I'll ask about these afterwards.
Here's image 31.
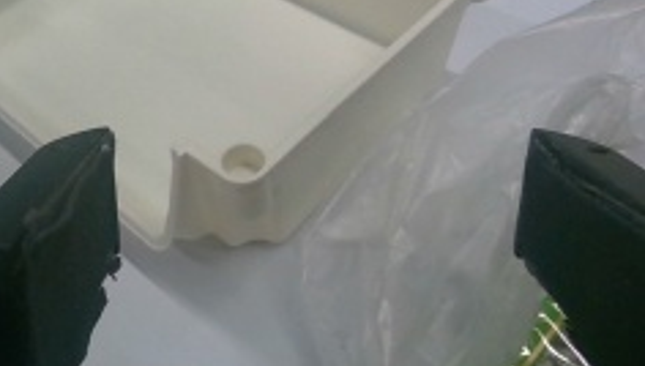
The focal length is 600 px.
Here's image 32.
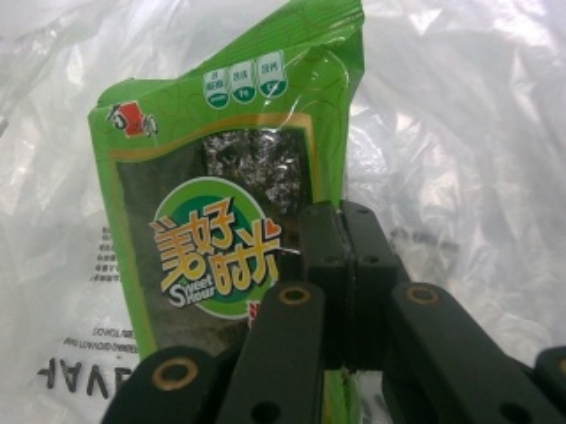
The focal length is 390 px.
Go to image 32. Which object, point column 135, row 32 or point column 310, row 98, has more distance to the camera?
point column 135, row 32
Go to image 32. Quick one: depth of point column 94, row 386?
~18.6 cm
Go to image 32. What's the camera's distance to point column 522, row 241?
~14.6 cm
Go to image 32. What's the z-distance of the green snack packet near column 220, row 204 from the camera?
~12.4 cm
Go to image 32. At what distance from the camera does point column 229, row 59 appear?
~11.8 cm
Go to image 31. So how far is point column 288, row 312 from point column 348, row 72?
~15.6 cm
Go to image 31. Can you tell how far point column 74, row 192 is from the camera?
~7.7 cm
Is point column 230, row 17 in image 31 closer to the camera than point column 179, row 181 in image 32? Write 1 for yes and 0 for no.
0
